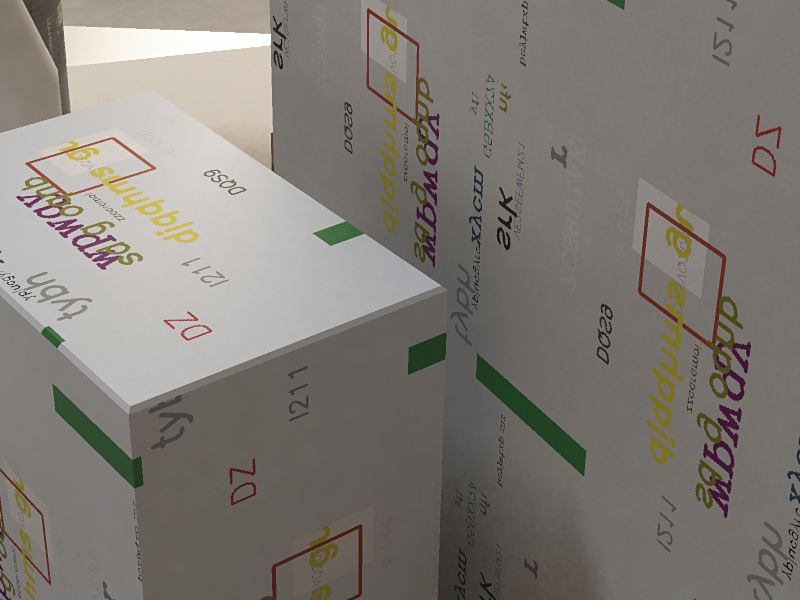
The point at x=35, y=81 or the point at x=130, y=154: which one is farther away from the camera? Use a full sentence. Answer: Of the point at x=35, y=81 and the point at x=130, y=154, the camera is farther from the point at x=35, y=81.
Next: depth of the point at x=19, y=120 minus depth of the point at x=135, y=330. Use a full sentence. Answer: Relative to the camera, the point at x=19, y=120 is deeper than the point at x=135, y=330 by 11.6 cm.
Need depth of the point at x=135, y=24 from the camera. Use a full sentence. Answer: The camera is separated from the point at x=135, y=24 by 266.2 cm.
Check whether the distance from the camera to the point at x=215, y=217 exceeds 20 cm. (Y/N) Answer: Y.
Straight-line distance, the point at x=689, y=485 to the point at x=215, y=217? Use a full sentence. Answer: The Euclidean distance from the point at x=689, y=485 to the point at x=215, y=217 measures 9.7 cm.
